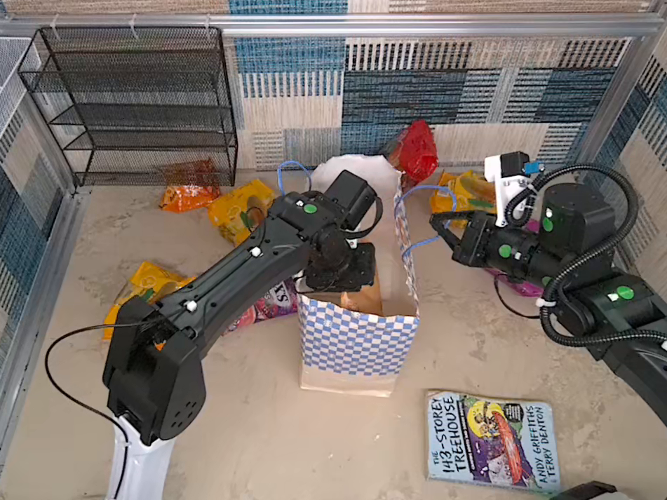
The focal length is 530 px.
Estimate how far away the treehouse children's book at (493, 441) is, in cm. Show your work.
Endpoints: (489, 486), (497, 396)
Real size: about 13.5 cm
Size in pixels = sqrt((497 - 489)^2 + (486 - 396)^2) = 90 px
Distance from the camera = focal length * real size / size in pixels = 530 * 13.5 / 90 = 79.5 cm
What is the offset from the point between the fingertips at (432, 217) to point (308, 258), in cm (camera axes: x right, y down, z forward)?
-17.2, 4.9, -10.5
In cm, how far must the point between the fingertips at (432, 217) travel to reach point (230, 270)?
31.3
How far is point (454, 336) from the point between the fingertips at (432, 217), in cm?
33.8
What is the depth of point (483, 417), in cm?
85.0
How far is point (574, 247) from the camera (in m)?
0.55
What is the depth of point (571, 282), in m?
0.55
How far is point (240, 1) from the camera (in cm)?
96.2
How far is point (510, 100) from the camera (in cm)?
115.4
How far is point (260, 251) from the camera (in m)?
0.58
